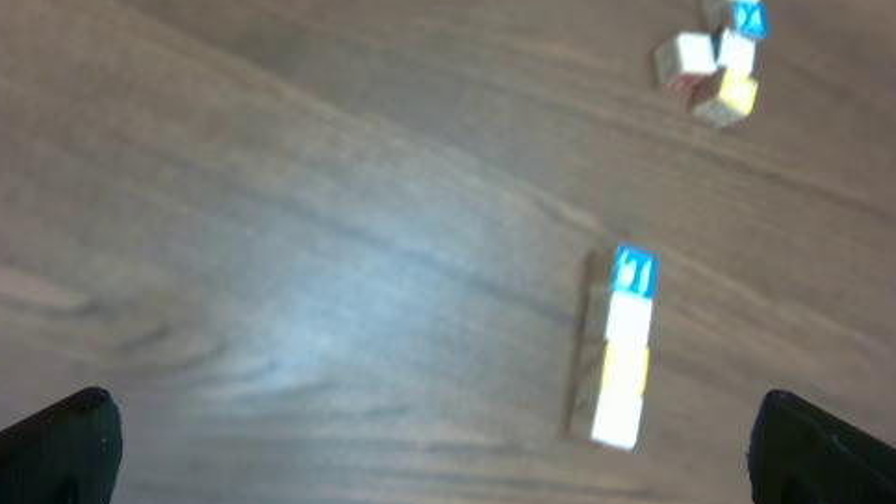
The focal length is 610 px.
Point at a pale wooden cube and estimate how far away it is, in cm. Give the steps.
Pixel: (687, 63)
Opposite edges: (685, 34), (685, 91)
Apparent span = 91 - 34 = 57 px
True span ≈ 4.4 cm
Depth = focal length · true span / apparent span = 610 · 4.4 / 57 = 47.1 cm
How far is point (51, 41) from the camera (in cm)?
33.8
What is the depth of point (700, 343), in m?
0.431
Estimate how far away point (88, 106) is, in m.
0.337
